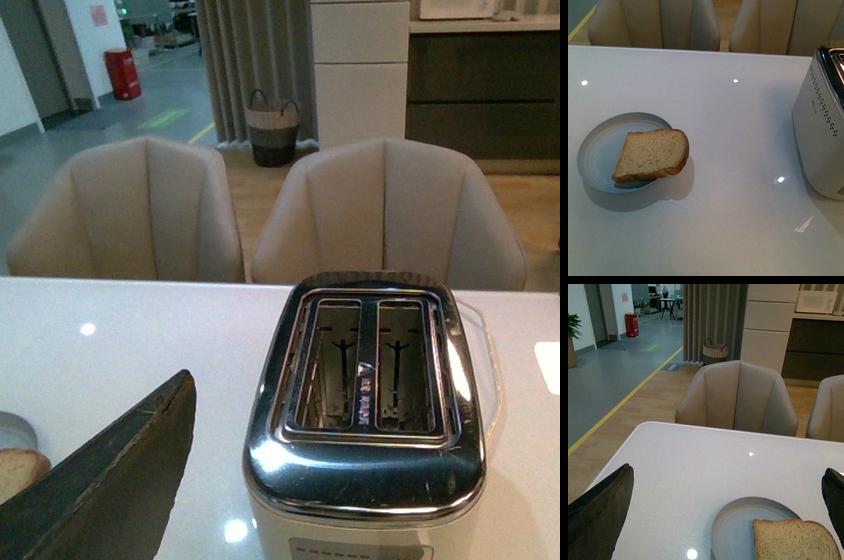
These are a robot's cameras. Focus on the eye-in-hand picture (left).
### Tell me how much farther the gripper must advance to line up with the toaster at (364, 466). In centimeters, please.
Around 10.9 centimeters to go.

